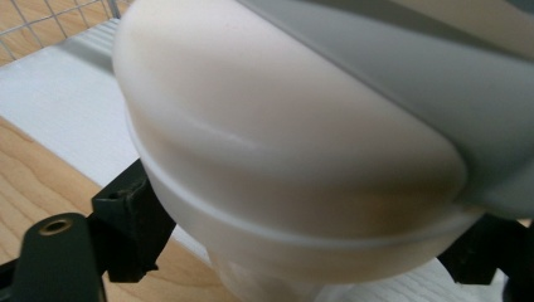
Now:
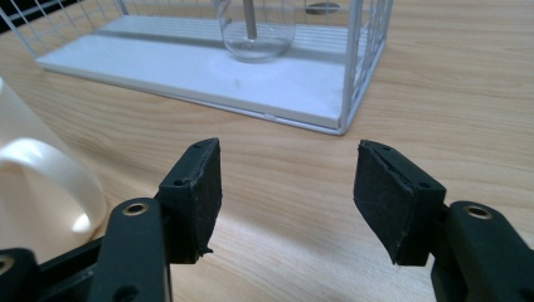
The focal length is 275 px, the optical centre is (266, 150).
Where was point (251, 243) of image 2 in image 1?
out of view
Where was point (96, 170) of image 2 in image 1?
out of view
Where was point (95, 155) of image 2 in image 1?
out of view
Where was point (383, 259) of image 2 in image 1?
out of view
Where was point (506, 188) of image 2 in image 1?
out of view
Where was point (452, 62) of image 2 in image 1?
out of view
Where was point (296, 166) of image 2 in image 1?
out of view
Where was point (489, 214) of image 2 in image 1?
on the gripper
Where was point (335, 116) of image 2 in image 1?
out of view
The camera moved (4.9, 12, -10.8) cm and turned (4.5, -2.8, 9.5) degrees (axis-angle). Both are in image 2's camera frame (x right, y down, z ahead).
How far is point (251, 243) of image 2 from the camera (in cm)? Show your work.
Same point in image 1: out of view, so can't triangulate
Depth by eye ≈ 15.1 cm
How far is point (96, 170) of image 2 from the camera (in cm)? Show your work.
Same point in image 1: out of view, so can't triangulate
Depth by eye ≈ 20.9 cm
